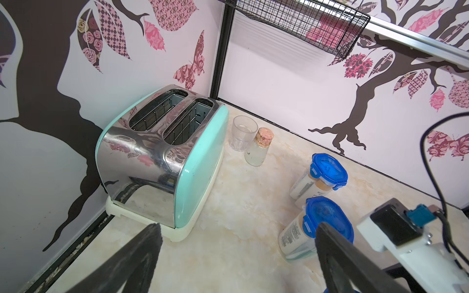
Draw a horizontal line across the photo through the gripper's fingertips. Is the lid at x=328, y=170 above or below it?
above
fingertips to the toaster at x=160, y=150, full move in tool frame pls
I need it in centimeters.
left: 11.5 cm; down: 3.6 cm; forward: 15.4 cm
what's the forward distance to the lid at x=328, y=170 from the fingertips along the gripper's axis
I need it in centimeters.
25.3 cm
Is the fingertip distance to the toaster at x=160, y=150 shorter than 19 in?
yep
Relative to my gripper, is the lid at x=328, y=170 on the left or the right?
right
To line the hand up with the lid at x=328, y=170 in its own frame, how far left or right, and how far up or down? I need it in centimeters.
right: 21.7 cm; down: 14.5 cm
